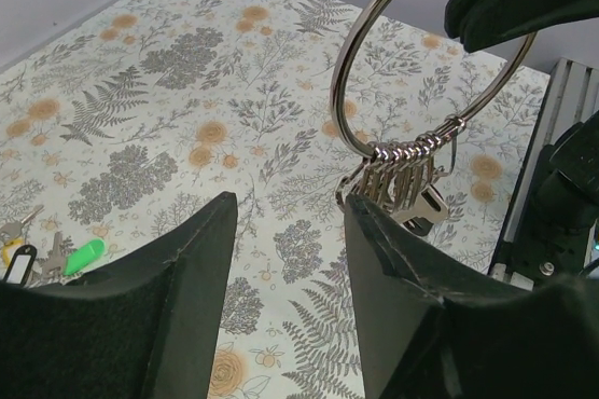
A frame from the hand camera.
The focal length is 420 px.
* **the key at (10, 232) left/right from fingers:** left 12.2 inches
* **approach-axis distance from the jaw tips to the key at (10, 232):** 5.5 inches
